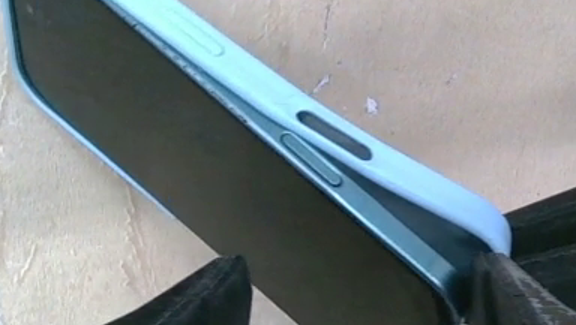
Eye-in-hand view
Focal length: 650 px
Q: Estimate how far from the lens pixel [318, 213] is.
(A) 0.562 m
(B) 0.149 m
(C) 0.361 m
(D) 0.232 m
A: (B)
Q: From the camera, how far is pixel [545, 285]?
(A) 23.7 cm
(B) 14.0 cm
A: (B)
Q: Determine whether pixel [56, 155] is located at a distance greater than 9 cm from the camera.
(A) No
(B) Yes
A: (B)
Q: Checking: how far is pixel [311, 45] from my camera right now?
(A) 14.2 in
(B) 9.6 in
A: (B)
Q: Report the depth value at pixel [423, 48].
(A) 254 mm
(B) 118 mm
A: (A)
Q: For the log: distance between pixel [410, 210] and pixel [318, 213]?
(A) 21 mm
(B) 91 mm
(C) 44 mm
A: (A)
